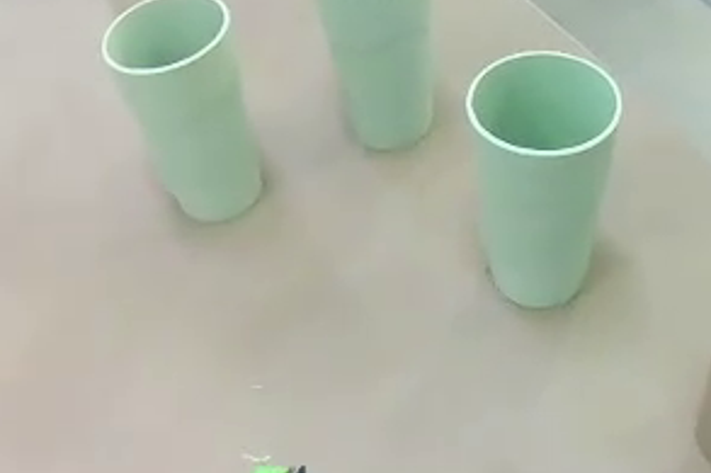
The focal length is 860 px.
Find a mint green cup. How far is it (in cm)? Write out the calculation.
Pixel: (544, 110)
Edges: (479, 179), (605, 179)
Size in pixels = 605 - 479 = 126 px
True size ~ 7.2 cm
Depth = focal length * true size / size in pixels = 860 * 7.2 / 126 = 49.1 cm
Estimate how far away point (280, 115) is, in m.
0.713
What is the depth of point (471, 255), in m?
0.612
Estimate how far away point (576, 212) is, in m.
0.501
